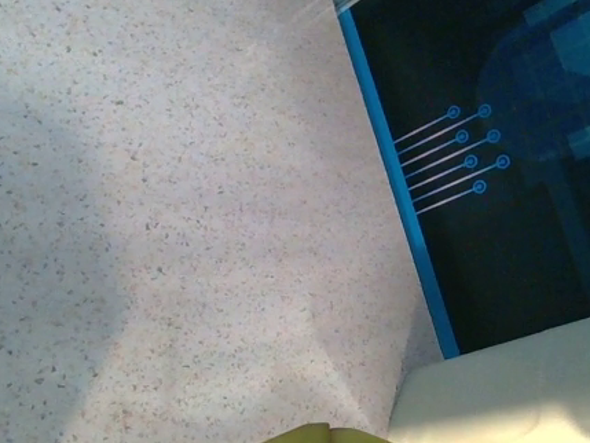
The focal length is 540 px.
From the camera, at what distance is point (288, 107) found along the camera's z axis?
0.579m

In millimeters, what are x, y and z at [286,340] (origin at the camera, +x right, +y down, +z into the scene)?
(-7, 99, 441)

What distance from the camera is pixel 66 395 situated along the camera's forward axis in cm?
29.2

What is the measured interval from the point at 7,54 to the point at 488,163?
0.553 m

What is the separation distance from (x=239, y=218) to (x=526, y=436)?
295 millimetres

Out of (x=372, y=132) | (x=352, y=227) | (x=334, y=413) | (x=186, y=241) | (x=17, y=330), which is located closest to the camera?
(x=17, y=330)

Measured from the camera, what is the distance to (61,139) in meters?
0.353

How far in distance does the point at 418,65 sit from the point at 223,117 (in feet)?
1.270

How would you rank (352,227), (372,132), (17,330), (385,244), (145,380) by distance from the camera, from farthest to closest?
(372,132), (385,244), (352,227), (145,380), (17,330)

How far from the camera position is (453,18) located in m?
0.737

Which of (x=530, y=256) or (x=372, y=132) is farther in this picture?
(x=372, y=132)

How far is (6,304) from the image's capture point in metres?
0.288

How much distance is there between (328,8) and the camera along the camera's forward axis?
759mm

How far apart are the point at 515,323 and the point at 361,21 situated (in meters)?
0.501

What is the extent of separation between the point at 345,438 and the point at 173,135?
0.379 m

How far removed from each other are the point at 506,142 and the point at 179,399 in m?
0.529

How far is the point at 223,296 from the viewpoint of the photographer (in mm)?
407

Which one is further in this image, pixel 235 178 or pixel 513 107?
pixel 513 107

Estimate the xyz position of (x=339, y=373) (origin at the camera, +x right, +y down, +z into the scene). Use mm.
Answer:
(40, 138, 477)

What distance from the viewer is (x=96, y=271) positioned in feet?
1.103

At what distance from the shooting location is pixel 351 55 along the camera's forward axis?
0.772 m

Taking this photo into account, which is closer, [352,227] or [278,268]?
[278,268]

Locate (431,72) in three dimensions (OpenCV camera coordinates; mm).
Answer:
(191, -207, 753)
